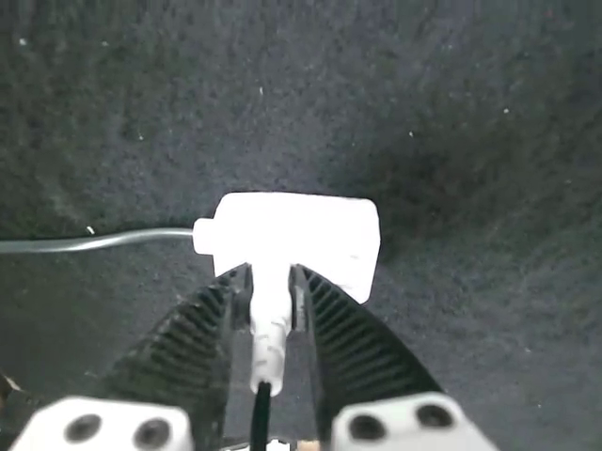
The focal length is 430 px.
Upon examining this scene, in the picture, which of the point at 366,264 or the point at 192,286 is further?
the point at 192,286

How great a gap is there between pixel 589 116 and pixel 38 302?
195mm

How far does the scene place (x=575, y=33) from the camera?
97 millimetres

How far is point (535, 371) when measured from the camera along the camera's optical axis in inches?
7.02

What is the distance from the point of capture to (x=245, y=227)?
0.427 ft

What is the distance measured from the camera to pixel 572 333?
16.2 cm

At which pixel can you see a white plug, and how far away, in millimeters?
(271, 329), 118 millimeters

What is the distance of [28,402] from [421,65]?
0.241 meters

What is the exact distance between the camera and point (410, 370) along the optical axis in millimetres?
88

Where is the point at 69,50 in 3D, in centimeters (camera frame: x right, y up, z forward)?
(-5.6, 4.2, 10.6)

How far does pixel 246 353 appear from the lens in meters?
0.181

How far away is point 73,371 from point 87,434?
146mm

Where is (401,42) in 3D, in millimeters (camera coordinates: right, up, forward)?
(25, 41, 100)

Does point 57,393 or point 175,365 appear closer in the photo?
point 175,365

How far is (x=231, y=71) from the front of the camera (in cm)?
10.7

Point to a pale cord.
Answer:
[95, 242]

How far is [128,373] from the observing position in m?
0.086

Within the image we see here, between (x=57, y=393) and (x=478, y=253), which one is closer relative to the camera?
(x=478, y=253)

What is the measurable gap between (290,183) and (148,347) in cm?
5.9
